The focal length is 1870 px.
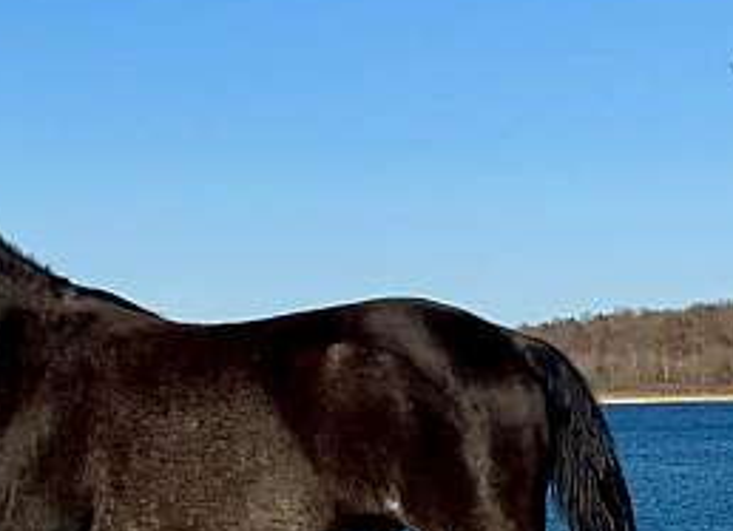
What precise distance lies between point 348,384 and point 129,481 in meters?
0.87

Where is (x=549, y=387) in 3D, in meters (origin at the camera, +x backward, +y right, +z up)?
(-6.73, 0.65, -0.44)

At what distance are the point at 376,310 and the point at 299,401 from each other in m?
0.45

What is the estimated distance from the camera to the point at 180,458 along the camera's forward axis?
6633mm

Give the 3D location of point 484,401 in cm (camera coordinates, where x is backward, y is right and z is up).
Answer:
(-651, 41, -47)

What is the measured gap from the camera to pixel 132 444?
6.68 metres

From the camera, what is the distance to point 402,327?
21.9ft

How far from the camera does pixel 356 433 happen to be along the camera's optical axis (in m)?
6.50

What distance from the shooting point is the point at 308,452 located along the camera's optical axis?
655 centimetres

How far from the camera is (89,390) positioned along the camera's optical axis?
6.79 metres

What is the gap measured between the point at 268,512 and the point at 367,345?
688 millimetres

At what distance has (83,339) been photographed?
695cm

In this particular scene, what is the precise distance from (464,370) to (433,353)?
13 cm

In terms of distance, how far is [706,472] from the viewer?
53.5m

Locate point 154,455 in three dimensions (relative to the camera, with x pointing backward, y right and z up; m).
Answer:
(-6.66, -0.76, -0.68)

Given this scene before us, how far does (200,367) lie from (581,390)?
139 cm

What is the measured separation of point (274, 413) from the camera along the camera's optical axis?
662 centimetres

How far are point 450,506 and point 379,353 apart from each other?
60cm
